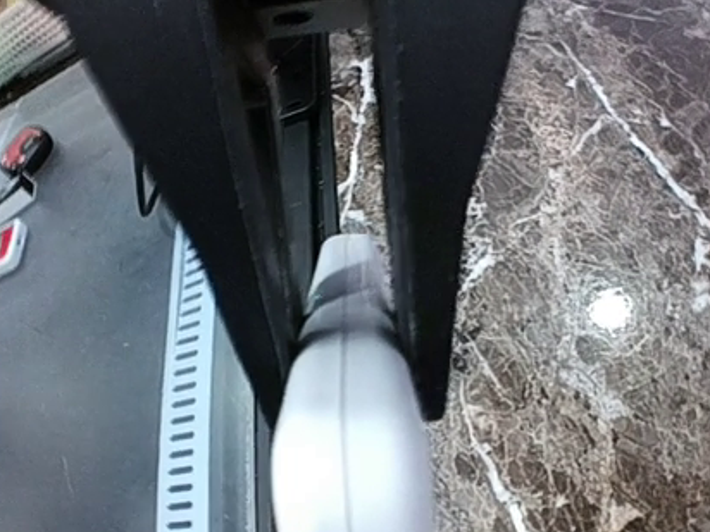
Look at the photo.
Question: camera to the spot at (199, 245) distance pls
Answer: 2.9 inches

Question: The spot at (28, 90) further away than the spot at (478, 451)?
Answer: Yes

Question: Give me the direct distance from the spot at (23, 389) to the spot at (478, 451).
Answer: 14.0 inches

